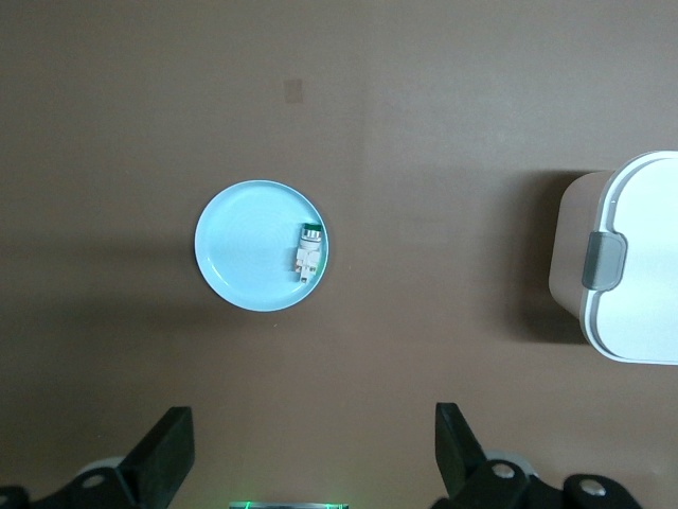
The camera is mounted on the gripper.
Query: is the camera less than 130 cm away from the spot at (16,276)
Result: yes
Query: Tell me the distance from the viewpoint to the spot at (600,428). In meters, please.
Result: about 0.656 m
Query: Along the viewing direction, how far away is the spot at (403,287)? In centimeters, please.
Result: about 60.3 cm
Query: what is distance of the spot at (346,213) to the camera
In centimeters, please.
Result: about 58.0 cm
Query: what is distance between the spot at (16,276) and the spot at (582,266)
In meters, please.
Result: about 0.751 m
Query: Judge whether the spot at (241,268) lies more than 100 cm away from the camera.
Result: no
